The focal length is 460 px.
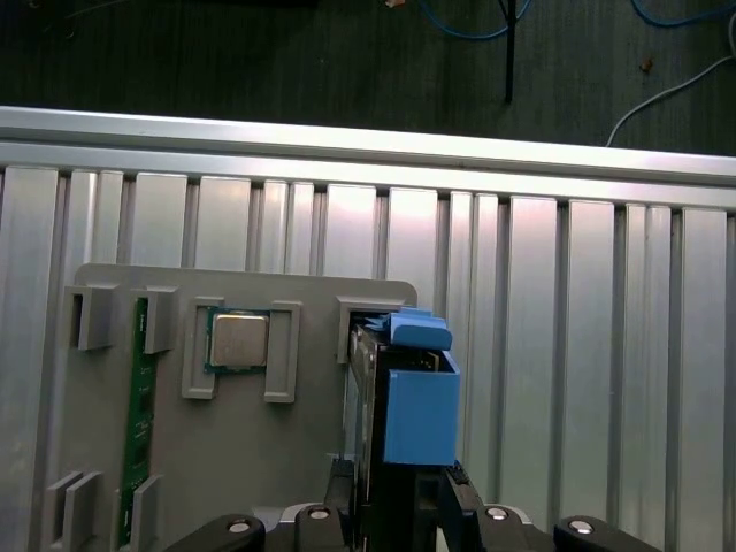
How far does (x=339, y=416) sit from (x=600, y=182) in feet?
0.741

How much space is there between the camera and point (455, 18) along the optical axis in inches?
45.25

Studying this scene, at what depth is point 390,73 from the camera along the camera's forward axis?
112.7cm

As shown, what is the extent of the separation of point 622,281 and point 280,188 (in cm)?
23.0

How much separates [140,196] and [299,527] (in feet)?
0.782

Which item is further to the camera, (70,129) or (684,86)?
(684,86)

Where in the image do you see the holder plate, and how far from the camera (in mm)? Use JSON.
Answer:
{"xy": [230, 483], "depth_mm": 265}

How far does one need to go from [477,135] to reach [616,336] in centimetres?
93.8

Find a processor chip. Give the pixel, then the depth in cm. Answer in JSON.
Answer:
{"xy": [237, 340], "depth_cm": 25.9}

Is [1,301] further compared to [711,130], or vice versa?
[711,130]

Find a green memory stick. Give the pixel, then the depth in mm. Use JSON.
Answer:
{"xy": [139, 414], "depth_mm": 248}

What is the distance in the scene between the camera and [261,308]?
269mm

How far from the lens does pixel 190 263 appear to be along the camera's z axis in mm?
277

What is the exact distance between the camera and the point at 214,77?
1094 mm

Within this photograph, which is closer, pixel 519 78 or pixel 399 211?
pixel 399 211

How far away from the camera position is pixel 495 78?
1.148 m

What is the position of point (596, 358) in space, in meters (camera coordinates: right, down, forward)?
(0.147, 0.050, 0.292)

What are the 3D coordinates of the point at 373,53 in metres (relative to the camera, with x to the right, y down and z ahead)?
(0.012, -0.567, 1.127)

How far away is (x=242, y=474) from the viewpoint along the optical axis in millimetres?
265

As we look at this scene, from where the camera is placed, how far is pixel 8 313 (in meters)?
0.266
